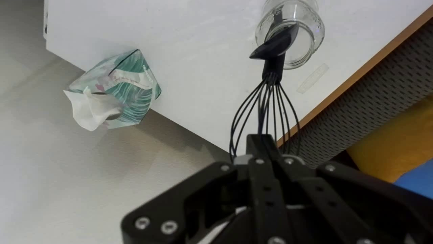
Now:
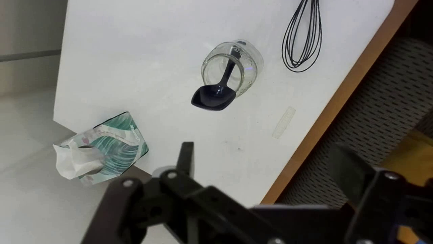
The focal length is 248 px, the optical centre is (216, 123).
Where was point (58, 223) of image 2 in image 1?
[69, 157]
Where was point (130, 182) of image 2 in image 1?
on the gripper
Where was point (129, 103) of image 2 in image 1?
[139, 39]
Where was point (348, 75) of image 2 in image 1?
[396, 36]
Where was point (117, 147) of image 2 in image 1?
[133, 94]
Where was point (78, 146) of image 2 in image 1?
[91, 92]
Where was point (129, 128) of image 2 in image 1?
[142, 69]
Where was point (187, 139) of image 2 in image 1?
[205, 85]
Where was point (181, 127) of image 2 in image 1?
[199, 72]
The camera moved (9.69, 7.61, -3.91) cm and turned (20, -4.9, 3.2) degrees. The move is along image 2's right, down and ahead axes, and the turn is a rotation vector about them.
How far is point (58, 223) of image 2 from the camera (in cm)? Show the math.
In image 1: (69, 157)
Lens distortion: small
With the camera's turn undone = (69, 157) rotated by (-20, 4.9, -3.2) degrees = (85, 258)
Shift in y = 258 - 223 = 35 px
Pixels from centre = 258 - 123 = 135 px
Depth = (focal length · move down - pixels from centre · move ahead) / shift = (248 · 7.61 - 135 · (-3.91)) / 35 = (1887.28 - (-527.85)) / 35 = 2415.13 / 35 = 69.0 cm
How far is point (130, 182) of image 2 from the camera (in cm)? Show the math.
In image 1: it moves with the camera, so can't triangulate
Estimated depth ≈ 10.7 cm
